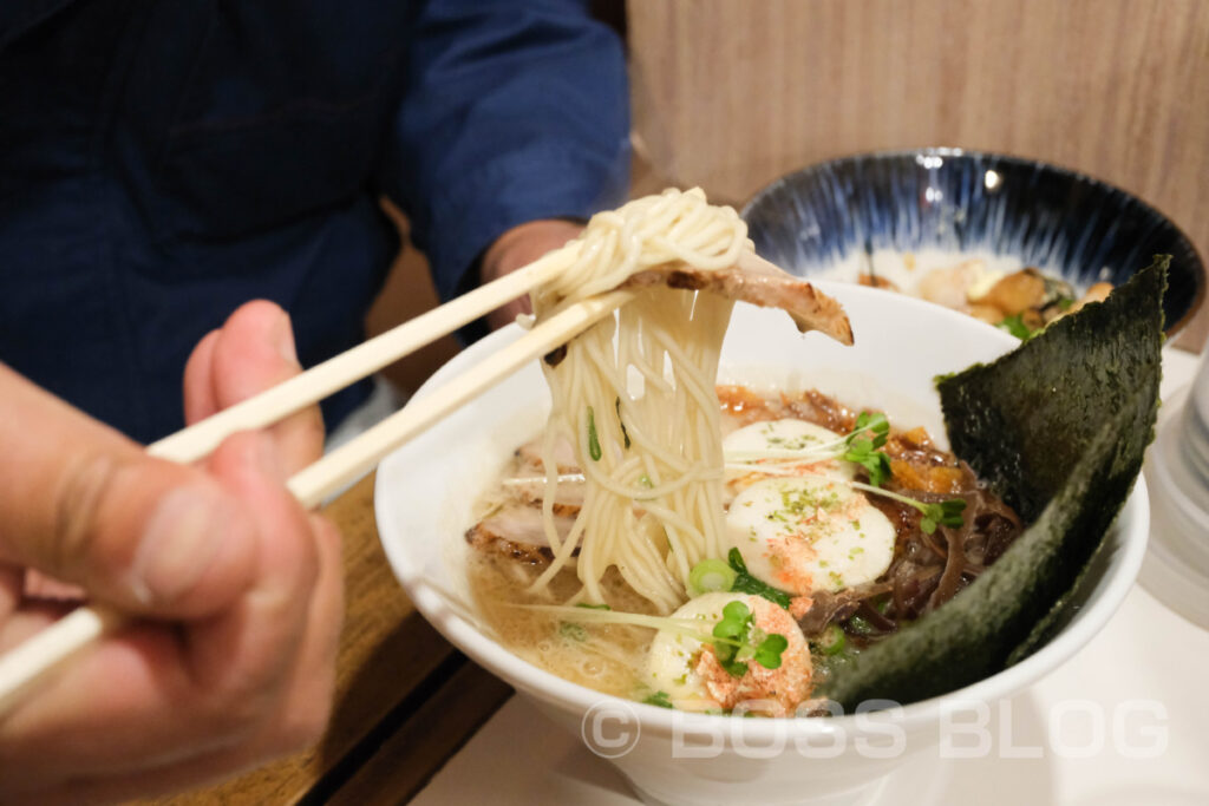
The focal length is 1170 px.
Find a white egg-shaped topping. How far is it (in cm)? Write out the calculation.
Pixel: (809, 535)
Edge pixels: (726, 518), (894, 550)
Apparent size = sqrt((894 - 726)^2 + (550 - 518)^2) = 171 px
Real size ≈ 4.9 cm
Distance from the camera = focal length * real size / apparent size = 1170 * 4.9 / 171 = 33.5 cm
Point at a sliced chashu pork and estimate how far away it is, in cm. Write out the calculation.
Pixel: (757, 292)
Edge pixels: (634, 274), (847, 315)
Apparent size = sqrt((847 - 634)^2 + (315 - 274)^2) = 217 px
Real size ≈ 5.5 cm
Distance from the camera = focal length * real size / apparent size = 1170 * 5.5 / 217 = 29.7 cm
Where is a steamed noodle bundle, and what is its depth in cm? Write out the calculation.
Pixel: (641, 399)
Edge pixels: (631, 584), (659, 196)
Apparent size = sqrt((659 - 631)^2 + (584 - 196)^2) = 389 px
Real size ≈ 10.9 cm
Distance from the camera = focal length * real size / apparent size = 1170 * 10.9 / 389 = 32.8 cm
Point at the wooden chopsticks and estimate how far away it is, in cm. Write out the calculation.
Pixel: (358, 360)
Edge pixels: (151, 454), (575, 255)
Apparent size = sqrt((575 - 151)^2 + (454 - 255)^2) = 468 px
Real size ≈ 10.2 cm
Distance from the camera = focal length * real size / apparent size = 1170 * 10.2 / 468 = 25.5 cm
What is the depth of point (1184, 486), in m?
0.371
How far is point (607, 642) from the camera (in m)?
0.320
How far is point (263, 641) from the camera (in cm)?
21.9
